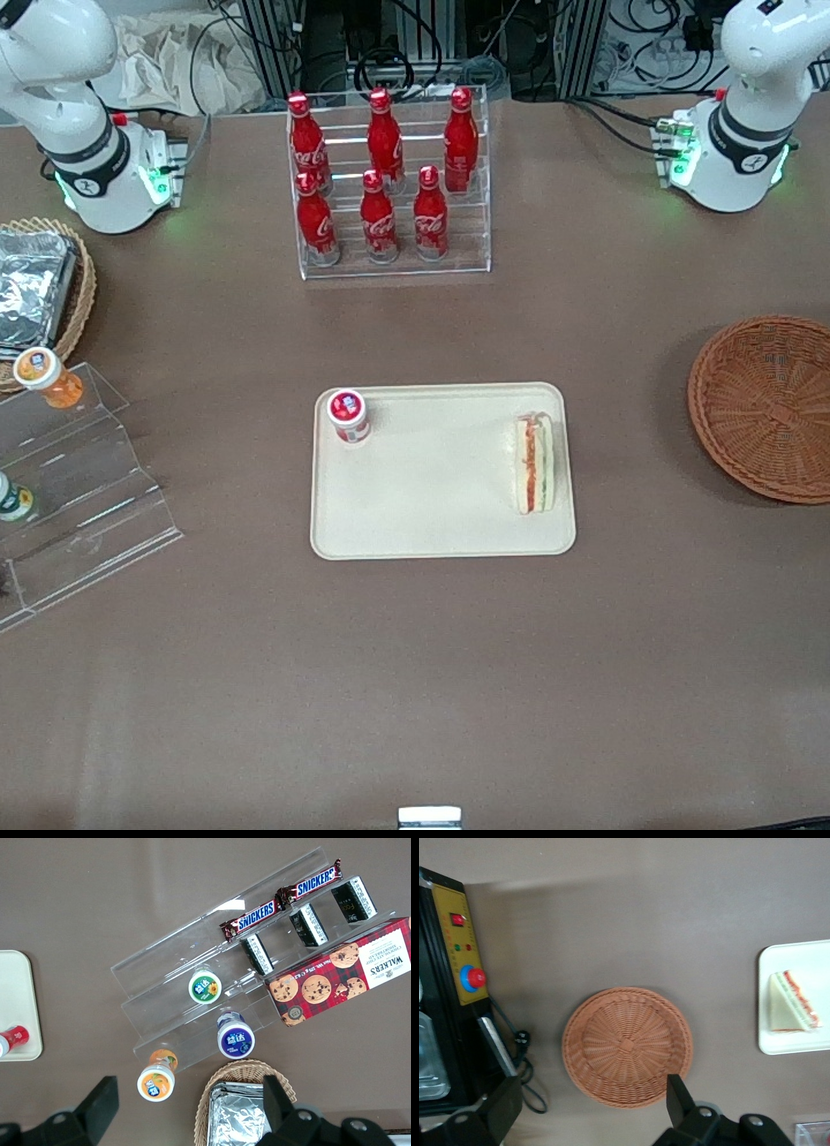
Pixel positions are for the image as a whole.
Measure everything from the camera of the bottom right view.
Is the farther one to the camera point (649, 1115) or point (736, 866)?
point (649, 1115)

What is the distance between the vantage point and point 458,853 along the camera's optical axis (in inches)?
21.22

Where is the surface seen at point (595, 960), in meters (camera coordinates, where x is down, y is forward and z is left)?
(-0.080, 0.578, 0.071)

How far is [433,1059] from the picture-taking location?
0.471 metres

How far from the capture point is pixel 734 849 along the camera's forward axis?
52.8 centimetres

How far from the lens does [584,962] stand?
579 millimetres

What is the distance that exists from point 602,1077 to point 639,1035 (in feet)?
0.473

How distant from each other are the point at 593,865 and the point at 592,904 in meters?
0.083

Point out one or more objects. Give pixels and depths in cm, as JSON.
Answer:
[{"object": "basket", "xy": [628, 1045], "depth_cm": 60.1}]

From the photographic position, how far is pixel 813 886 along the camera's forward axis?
539 millimetres

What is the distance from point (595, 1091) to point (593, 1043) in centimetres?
11.4

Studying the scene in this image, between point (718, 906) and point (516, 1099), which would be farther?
point (718, 906)

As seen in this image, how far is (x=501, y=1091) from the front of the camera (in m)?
0.123

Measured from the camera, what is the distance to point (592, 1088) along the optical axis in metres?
0.594

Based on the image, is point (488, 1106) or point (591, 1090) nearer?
point (488, 1106)

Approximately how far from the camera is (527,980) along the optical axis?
1.933ft

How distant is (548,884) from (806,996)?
2.128 feet

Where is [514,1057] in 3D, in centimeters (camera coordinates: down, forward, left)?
(15.7, 62.5, 28.2)
